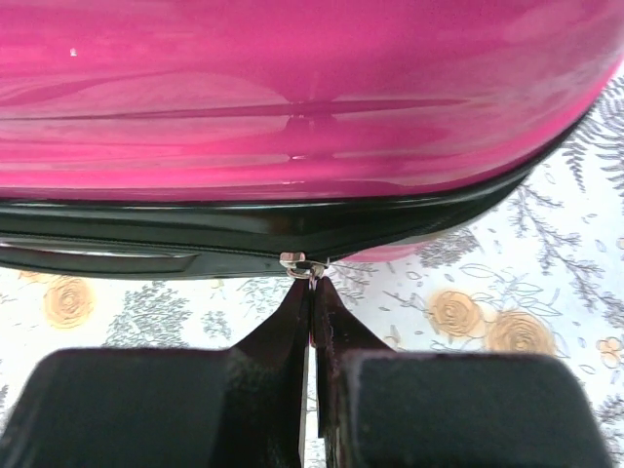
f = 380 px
In terms of distance to the camera, between the spot at pixel <584, 424> and the spot at pixel <521, 214> the larger belongs to the spot at pixel <521, 214>.
The z-distance from the camera to the spot at pixel <181, 392> is 3.2 cm.
In this image, the depth of the spot at pixel <572, 284> is roughly 23.2 cm.
From the lens, the spot at pixel <38, 310> is about 25.2 cm away.
The direct distance between the spot at pixel <25, 331> and the spot at pixel <498, 282> works out to 30.8 cm.
From the lens, the spot at pixel <25, 331> is about 25.0 cm away.
